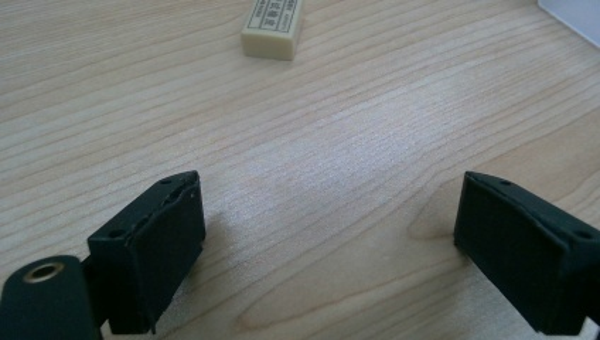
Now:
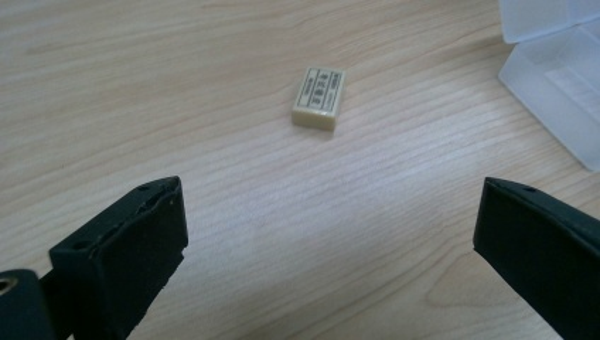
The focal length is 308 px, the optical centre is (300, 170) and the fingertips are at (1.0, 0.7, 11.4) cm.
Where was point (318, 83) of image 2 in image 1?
[272, 5]
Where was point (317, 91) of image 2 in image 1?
[270, 13]
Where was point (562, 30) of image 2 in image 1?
out of view
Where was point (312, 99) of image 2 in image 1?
[264, 21]
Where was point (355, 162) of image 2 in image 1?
[318, 90]
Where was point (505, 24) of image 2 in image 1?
out of view
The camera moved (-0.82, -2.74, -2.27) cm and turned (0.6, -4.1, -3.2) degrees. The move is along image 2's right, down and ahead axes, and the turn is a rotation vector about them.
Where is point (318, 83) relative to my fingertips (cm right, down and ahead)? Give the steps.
Same point in image 1: (272, 5)
Lens distortion: small
Without the rotation = (272, 5) rotated by (-0.6, 4.1, 3.2) degrees = (303, 9)
Shift in y = 9 - 83 = -74 px
Pixels from centre = 9 - 170 = -161 px
Depth = (focal length * move down - pixels from centre * move ahead) / shift = (308 * (-2.74) - (-161) * (-2.27)) / (-74) = (-843.92 - 365.47) / (-74) = -1209.39 / (-74) = 16.3 cm
Right of the camera = (x - centre x) * depth / focal length = (318 - 300) * 16.3 / 308 = 1.0 cm
Down from the camera = (y - centre y) * depth / focal length = (83 - 170) * 16.3 / 308 = -4.6 cm
Offset = (right, down, depth) - fingertips = (1.0, -4.6, 16.3) - (1.0, 0.7, 11.4) = (0.0, -5.3, 4.9) cm
If I closed now, would that point be between the fingertips? no
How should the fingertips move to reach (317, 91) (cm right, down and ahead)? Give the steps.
Same point in image 1: (270, 13)
Lens distortion: small
Without the rotation = (270, 13) rotated by (-0.6, 4.1, 3.2) degrees = (301, 17)
Shift in y = 17 - 91 = -74 px
Pixels from centre = 17 - 170 = -153 px
Depth = (focal length * move down - pixels from centre * move ahead) / shift = (308 * (-2.74) - (-153) * (-2.27)) / (-74) = (-843.92 - 347.31) / (-74) = -1191.23 / (-74) = 16.1 cm
Right of the camera = (x - centre x) * depth / focal length = (317 - 300) * 16.1 / 308 = 0.9 cm
Down from the camera = (y - centre y) * depth / focal length = (91 - 170) * 16.1 / 308 = -4.1 cm
Offset = (right, down, depth) - fingertips = (0.9, -4.1, 16.1) - (1.0, 0.7, 11.4) = (-0.1, -4.8, 4.7) cm
If I closed now, would that point be between the fingertips? no
